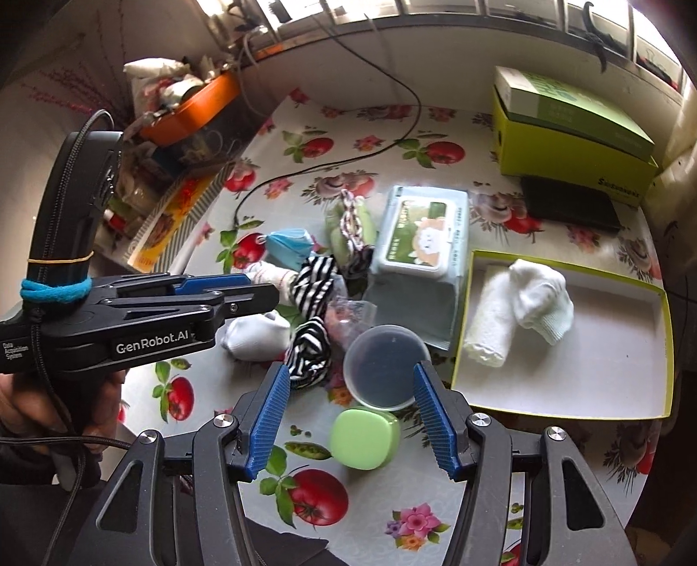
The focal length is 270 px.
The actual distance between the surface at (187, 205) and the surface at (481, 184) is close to 62.8 centimeters.
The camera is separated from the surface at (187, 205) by 56.2 centimeters.
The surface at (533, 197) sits 29.3 centimeters from the camera.
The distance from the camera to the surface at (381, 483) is 20.6 centimeters.
